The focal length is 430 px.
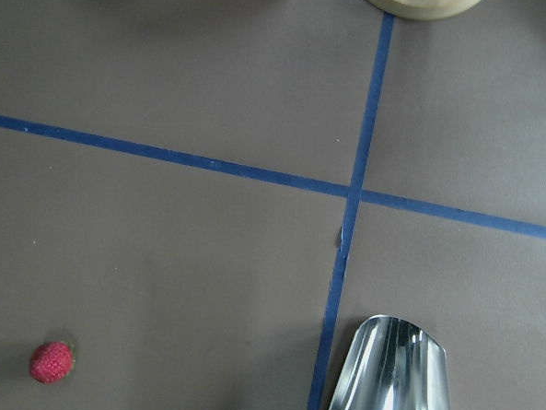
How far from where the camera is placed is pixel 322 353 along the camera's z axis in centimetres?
35.0

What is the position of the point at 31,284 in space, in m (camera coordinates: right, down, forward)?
(-0.203, 0.067, 0.356)

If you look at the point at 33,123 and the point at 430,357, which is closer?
the point at 430,357

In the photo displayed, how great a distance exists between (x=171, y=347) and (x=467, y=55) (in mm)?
350

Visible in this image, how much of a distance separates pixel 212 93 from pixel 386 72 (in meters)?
0.150

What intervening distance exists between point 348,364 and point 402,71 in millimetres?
247

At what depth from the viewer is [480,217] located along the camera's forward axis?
35.6cm

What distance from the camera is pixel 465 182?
1.174 feet

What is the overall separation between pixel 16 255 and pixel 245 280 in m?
0.195

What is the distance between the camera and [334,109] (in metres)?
0.363

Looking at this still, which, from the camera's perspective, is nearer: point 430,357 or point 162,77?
point 430,357

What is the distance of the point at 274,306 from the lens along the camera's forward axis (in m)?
0.353

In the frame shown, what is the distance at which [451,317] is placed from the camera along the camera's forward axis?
0.351m

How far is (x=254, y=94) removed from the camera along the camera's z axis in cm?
36.4

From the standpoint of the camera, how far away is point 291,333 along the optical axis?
35.1 centimetres

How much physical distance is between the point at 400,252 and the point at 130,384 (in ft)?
0.814

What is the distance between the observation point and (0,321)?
0.354 meters

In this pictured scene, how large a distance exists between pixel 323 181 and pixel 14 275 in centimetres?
27.3

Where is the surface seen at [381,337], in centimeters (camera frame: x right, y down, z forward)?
(8.7, 10.6, 34.2)

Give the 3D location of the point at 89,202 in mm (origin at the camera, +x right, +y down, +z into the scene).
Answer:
(-156, -2, 360)
